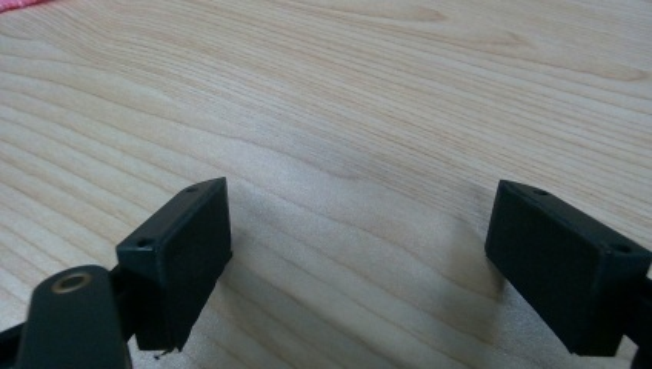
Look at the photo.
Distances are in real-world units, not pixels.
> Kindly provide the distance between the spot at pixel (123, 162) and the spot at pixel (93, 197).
Around 0.015 m.
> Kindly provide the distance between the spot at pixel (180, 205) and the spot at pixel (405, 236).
Around 0.065 m.
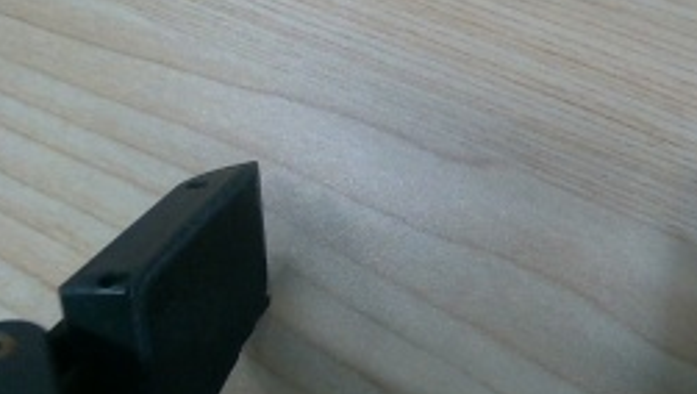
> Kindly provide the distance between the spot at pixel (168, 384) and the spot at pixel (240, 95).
Around 0.069 m.
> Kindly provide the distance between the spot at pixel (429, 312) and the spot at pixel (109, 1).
Around 0.099 m.
